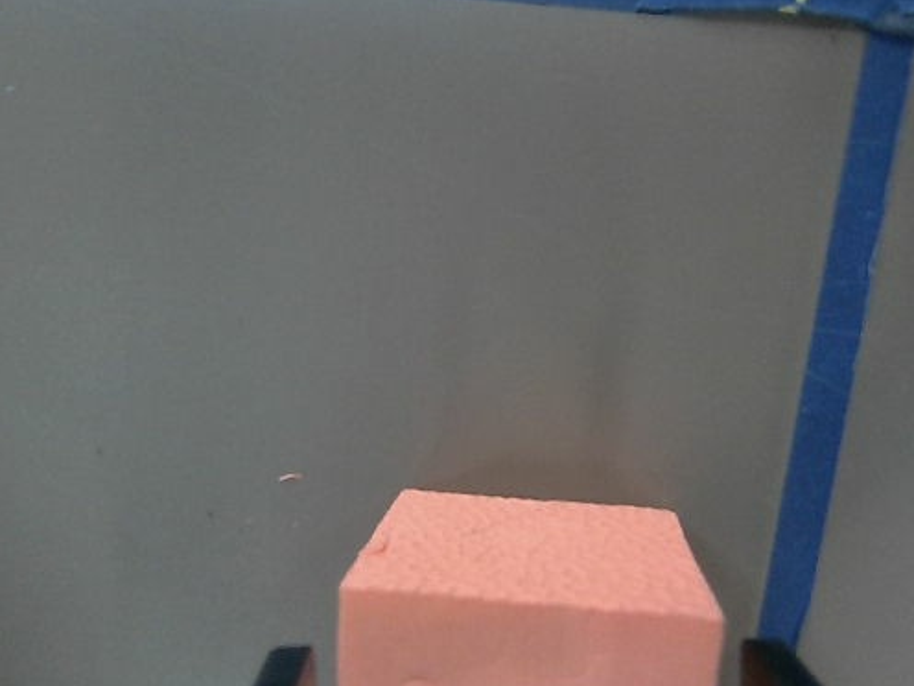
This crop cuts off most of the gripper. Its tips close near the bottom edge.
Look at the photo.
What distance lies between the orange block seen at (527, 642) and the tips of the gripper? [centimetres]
Roughly 3.9 cm.
